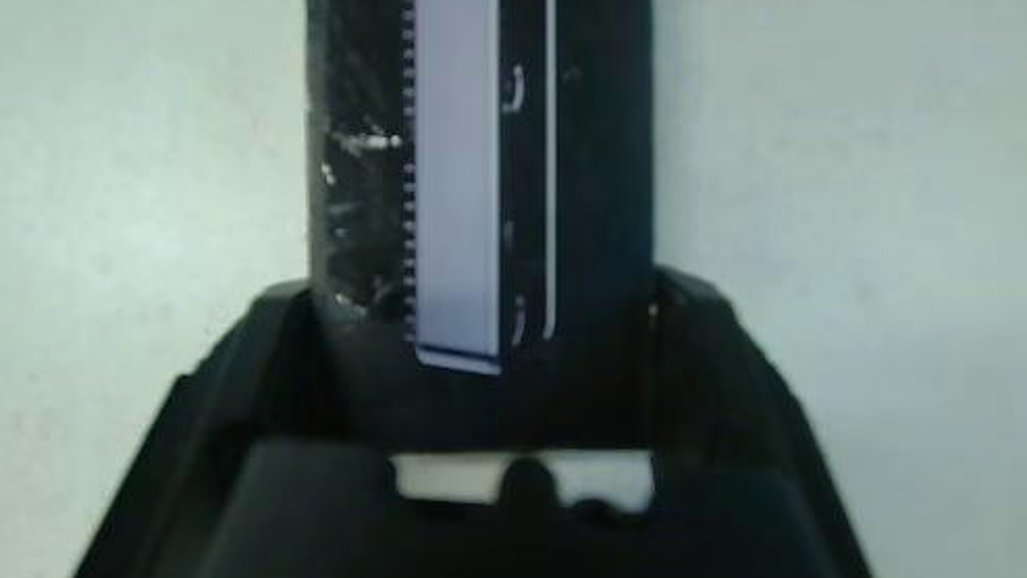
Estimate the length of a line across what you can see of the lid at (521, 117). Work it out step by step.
Real span ≈ 5.6 cm
Edges: (310, 117), (651, 117)
Span in the image = 651 - 310 = 341 px
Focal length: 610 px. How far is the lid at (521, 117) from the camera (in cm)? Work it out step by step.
Depth = focal length × real span / span in the image = 610 × 5.6 / 341 = 10.0 cm
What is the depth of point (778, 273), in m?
0.124
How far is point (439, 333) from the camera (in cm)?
9.8
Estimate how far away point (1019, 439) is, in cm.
12.6
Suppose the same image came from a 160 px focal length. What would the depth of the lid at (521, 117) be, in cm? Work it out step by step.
Depth = focal length × real span / span in the image = 160 × 5.6 / 341 = 2.6 cm
